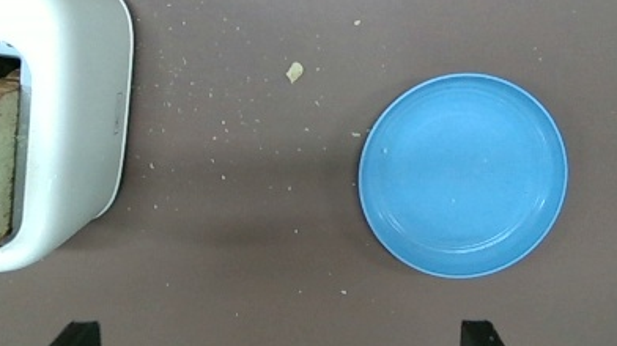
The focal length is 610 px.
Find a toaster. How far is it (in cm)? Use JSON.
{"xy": [44, 22], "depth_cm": 41.7}
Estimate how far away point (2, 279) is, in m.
0.604
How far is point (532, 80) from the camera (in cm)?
58.8
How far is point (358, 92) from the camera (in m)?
0.586
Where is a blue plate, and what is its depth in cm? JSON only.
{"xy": [465, 161], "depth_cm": 59.0}
